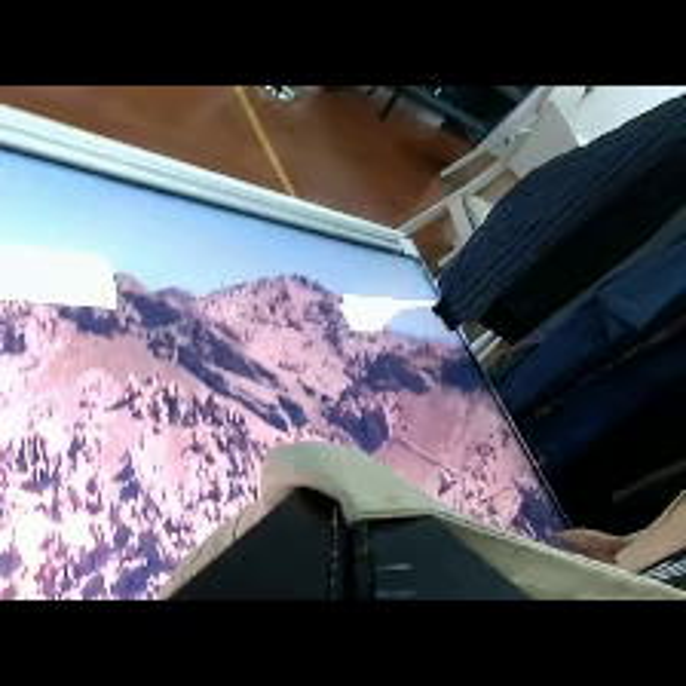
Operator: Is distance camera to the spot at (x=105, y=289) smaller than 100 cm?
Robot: yes
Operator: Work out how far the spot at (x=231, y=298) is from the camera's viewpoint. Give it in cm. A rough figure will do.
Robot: 93 cm, roughly.
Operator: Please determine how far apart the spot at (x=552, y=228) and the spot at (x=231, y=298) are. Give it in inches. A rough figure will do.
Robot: I'd say 21 in.
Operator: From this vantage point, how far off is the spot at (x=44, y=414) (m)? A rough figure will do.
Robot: I'd say 0.64 m.
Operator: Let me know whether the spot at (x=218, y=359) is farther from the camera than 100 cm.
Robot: no
